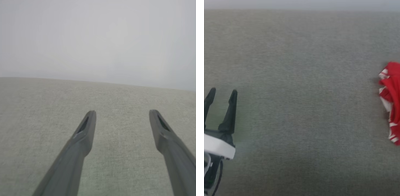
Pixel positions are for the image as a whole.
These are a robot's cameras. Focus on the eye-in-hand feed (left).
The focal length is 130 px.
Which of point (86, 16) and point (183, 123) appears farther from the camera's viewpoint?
point (86, 16)

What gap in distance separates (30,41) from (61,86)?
0.774 ft

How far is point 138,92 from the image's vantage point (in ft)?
1.047

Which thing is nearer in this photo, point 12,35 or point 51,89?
point 51,89

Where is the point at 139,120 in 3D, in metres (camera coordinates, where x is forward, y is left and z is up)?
(0.237, -0.075, -0.042)

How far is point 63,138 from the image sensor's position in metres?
0.210

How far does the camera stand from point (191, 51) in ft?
1.590

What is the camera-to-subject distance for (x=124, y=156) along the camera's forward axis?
0.600ft

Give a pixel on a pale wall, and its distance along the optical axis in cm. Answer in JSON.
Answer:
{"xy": [112, 41], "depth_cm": 46.3}

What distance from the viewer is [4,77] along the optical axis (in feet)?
1.241

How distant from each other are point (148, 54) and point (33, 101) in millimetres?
419

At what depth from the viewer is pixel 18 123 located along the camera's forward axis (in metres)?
0.236

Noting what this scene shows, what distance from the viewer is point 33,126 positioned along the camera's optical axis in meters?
0.230

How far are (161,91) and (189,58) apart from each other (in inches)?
12.72

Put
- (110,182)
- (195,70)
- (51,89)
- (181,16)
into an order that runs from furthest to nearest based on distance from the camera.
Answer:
1. (195,70)
2. (181,16)
3. (51,89)
4. (110,182)

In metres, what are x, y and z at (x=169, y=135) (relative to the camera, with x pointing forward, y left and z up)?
(0.067, -0.039, -0.021)

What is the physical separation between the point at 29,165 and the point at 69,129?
2.65 inches

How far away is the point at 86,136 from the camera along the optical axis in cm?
8.2
